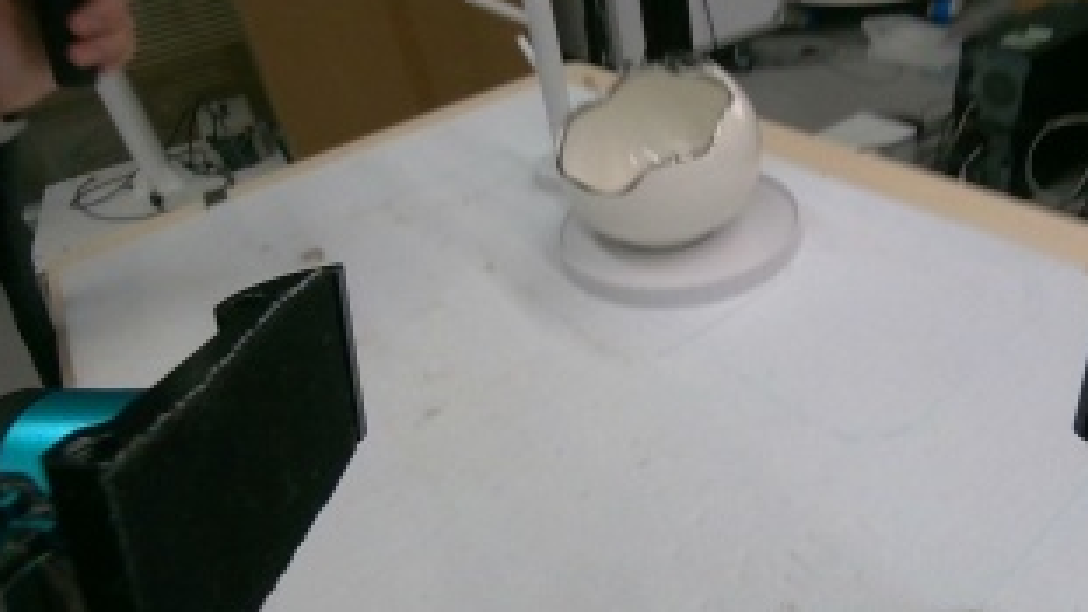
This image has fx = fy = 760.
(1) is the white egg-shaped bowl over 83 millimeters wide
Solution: Yes
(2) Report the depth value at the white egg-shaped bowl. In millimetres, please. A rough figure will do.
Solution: 445 millimeters
